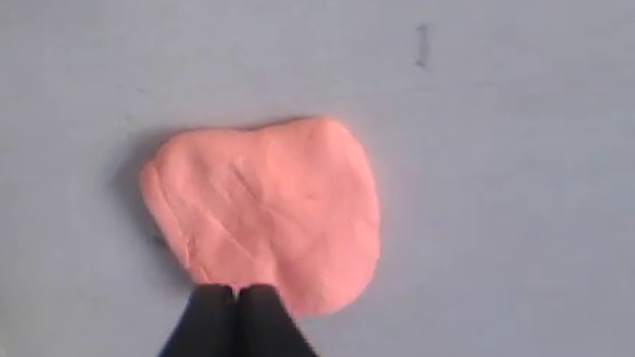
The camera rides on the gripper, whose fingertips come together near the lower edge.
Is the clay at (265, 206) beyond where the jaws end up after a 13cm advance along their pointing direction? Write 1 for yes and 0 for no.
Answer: 0
